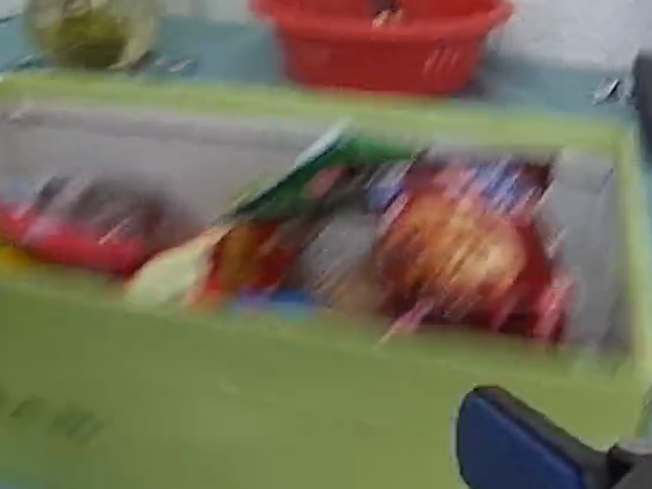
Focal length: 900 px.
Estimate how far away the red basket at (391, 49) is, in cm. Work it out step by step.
Actual size ≈ 14.3 cm
Edges: (273, 23), (484, 39)
Apparent size = √((484 - 273)² + (39 - 23)²) = 212 px
Distance from the camera = focal length × actual size / apparent size = 900 × 14.3 / 212 = 60.7 cm
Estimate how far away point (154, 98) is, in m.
0.392
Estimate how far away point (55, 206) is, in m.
0.338
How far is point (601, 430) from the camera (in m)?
0.194
